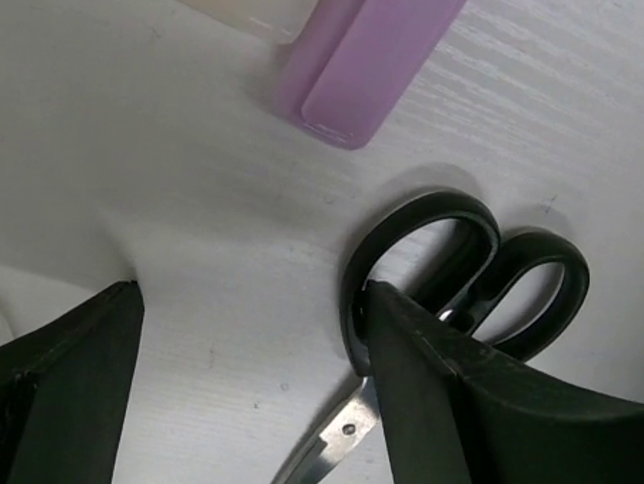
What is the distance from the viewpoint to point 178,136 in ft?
0.40

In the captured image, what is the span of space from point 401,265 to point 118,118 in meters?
0.08

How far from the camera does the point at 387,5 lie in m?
0.10

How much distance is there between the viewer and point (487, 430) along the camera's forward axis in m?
0.06

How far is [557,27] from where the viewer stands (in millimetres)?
118

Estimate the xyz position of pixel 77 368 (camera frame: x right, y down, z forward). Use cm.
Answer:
(-4.3, 2.2, 9.5)

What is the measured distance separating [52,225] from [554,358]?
150 mm

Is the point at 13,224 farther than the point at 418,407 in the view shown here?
Yes

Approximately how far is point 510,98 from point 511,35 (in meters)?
0.01

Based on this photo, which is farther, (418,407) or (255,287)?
(255,287)

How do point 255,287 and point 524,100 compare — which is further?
point 255,287

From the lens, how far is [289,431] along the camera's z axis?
0.19 metres

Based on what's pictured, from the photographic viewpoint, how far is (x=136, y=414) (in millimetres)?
173

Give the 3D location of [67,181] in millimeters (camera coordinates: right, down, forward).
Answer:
(-59, -14, 124)

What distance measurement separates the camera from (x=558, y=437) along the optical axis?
48 millimetres

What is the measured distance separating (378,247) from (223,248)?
3.9cm

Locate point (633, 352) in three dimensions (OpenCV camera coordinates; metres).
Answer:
(0.096, 0.034, 0.181)

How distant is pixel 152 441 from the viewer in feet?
0.60

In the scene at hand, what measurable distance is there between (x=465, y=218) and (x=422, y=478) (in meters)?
0.07

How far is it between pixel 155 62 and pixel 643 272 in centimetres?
14.0

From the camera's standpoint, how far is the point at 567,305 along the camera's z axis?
0.16 metres

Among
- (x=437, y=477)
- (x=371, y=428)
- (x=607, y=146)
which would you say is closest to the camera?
(x=437, y=477)

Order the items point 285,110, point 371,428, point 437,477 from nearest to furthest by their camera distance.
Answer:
point 437,477 → point 285,110 → point 371,428
